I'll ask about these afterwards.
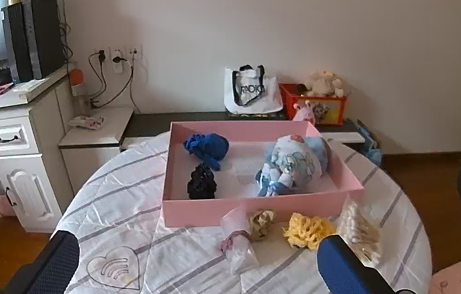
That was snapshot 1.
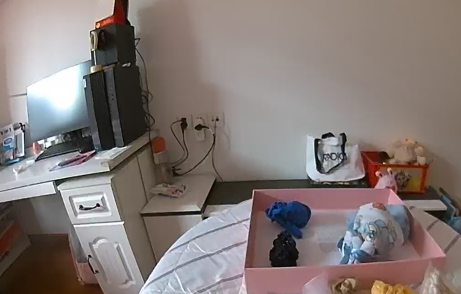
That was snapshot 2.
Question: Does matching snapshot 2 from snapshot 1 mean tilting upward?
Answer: yes

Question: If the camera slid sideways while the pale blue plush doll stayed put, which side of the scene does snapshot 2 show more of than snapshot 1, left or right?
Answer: left

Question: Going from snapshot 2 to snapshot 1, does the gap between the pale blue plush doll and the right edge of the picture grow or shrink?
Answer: grow

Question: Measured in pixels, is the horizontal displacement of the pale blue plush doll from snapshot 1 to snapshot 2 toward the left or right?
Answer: right

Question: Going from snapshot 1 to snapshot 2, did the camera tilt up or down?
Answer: up

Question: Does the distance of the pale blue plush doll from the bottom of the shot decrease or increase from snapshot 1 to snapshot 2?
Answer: decrease

